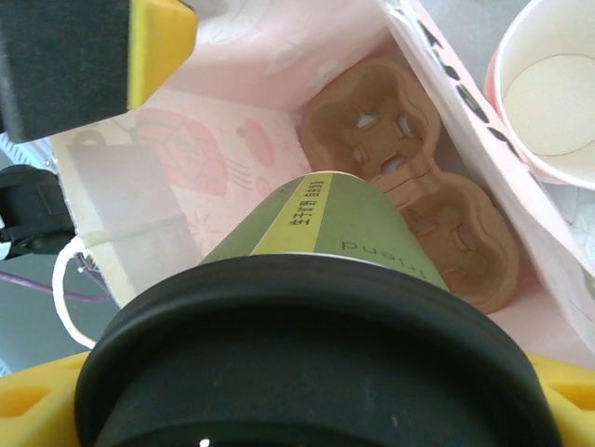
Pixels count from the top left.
For this image, determine the depth of pixel (312, 220).
Options: 9 centimeters | 32 centimeters | 17 centimeters
9 centimeters

Hey, which is nearer the camera, the black lid @ (307, 363) or pixel (44, 295)?
Options: the black lid @ (307, 363) | pixel (44, 295)
the black lid @ (307, 363)

I need to know if pixel (50, 253) is closer than 30 centimeters to the camera.
Options: No | Yes
No

